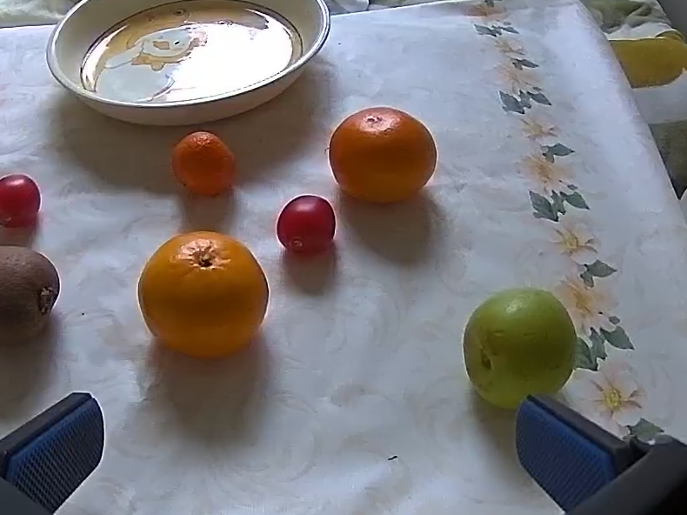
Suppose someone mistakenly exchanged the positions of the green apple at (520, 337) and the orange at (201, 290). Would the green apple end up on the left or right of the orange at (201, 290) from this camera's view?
left
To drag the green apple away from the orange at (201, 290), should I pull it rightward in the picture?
yes
